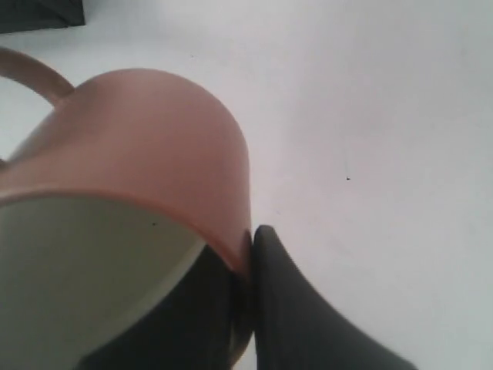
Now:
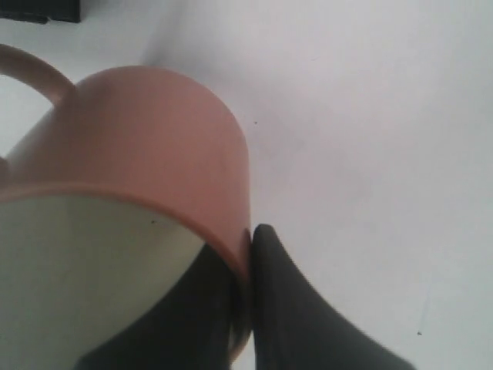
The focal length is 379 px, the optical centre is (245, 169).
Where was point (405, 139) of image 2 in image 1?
[279, 61]
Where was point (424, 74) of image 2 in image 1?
[276, 24]
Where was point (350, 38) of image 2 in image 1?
[231, 16]
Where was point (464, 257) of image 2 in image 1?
[341, 123]
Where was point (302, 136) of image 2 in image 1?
[220, 73]
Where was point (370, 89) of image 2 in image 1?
[250, 39]
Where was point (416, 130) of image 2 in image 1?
[283, 55]
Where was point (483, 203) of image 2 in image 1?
[339, 87]
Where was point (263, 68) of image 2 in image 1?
[189, 42]
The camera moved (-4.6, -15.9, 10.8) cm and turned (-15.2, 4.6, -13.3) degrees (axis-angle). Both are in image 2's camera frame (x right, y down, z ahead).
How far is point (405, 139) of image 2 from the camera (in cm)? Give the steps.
In image 1: (279, 61)
Lens distortion: small
Without the rotation = (279, 61) rotated by (15.2, -4.6, 13.3) degrees = (290, -49)
Disparity in y = -49 − 139 = -188 px
Pixels from centre = -49 − 169 = -218 px
Depth = (focal length × move down − pixels from centre × move ahead) / disparity = (379 × (-15.9) − (-218) × 10.8) / (-188) = (-6026.1 − (-2354.4)) / (-188) = -3671.7 / (-188) = 19.5 cm
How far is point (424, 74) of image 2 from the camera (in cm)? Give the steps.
In image 1: (276, 24)
Lens distortion: small
Without the rotation = (276, 24) rotated by (15.2, -4.6, 13.3) degrees = (298, -95)
Disparity in y = -95 − 74 = -169 px
Pixels from centre = -95 − 169 = -264 px
Depth = (focal length × move down − pixels from centre × move ahead) / disparity = (379 × (-15.9) − (-264) × 10.8) / (-169) = (-6026.1 − (-2851.2)) / (-169) = -3174.9 / (-169) = 18.8 cm
